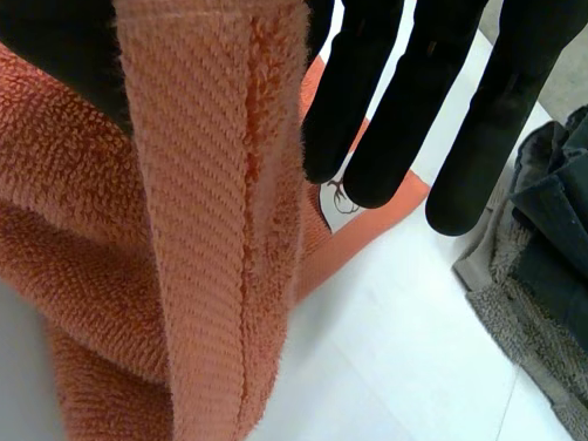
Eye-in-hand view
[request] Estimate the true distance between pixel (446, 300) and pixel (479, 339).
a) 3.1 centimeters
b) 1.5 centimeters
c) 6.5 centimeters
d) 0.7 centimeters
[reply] a)
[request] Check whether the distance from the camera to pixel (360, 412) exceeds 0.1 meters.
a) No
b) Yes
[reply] b)
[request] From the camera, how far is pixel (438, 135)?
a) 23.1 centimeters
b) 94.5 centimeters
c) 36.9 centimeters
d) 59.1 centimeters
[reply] c)
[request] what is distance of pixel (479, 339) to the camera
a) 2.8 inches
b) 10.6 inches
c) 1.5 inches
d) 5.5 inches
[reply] b)
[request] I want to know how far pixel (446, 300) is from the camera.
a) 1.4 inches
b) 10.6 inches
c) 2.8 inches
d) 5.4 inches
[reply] b)
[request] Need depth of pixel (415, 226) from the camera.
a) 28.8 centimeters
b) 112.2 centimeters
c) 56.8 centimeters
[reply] a)
